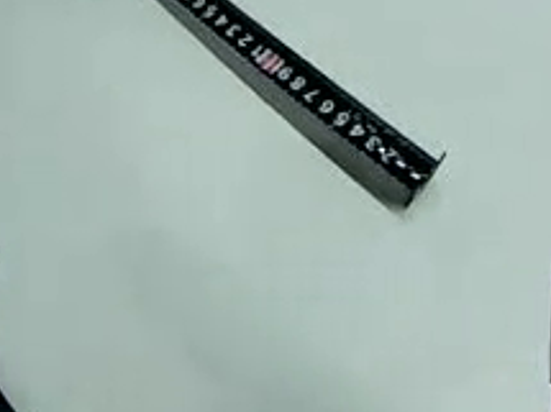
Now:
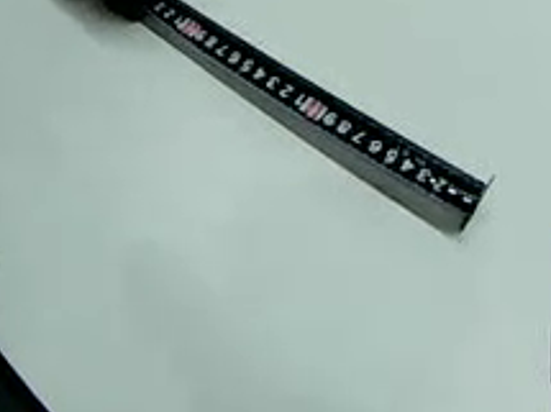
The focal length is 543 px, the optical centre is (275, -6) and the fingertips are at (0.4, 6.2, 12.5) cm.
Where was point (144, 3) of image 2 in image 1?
out of view
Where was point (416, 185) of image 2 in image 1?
[363, 153]
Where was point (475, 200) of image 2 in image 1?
[424, 177]
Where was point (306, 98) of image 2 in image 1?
[263, 50]
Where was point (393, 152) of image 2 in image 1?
[344, 115]
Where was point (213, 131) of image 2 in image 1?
[171, 78]
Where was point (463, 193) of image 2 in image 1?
[412, 168]
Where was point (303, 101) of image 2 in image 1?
[260, 52]
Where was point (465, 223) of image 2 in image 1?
[410, 199]
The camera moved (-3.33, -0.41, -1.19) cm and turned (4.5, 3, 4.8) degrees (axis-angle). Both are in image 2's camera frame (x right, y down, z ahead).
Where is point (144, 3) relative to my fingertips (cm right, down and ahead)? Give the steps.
In image 1: out of view, so can't triangulate
Estimated depth ~ 34.7 cm
Right of the camera ~ -8.6 cm
Down from the camera ~ 0.6 cm
From the fingertips = (right, down, depth) - fingertips = (-8.6, 0.6, 34.7) - (0.4, 6.2, 12.5) = (-9.0, -5.6, 22.2) cm
Between the fingers? no
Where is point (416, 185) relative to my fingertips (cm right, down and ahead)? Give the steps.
In image 1: (363, 153)
Lens distortion: too large to triangulate
Estimated depth ~ 24.6 cm
Right of the camera ~ 6.8 cm
Down from the camera ~ 9.3 cm
From the fingertips = (right, down, depth) - fingertips = (6.8, 9.3, 24.6) - (0.4, 6.2, 12.5) = (6.4, 3.1, 12.1) cm
Between the fingers? no
